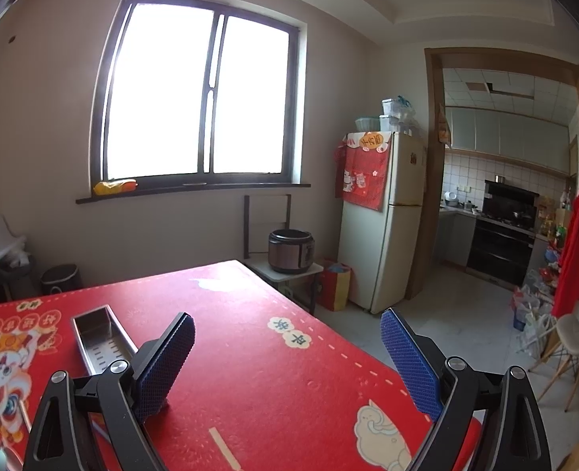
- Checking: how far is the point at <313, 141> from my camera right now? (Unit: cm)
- about 179.4 centimetres
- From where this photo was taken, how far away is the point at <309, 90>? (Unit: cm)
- about 166.4 centimetres
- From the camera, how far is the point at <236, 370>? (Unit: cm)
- about 34.4 centimetres
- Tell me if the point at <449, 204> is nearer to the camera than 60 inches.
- no
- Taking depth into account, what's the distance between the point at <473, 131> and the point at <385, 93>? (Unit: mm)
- about 1809 millimetres
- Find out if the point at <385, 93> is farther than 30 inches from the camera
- yes
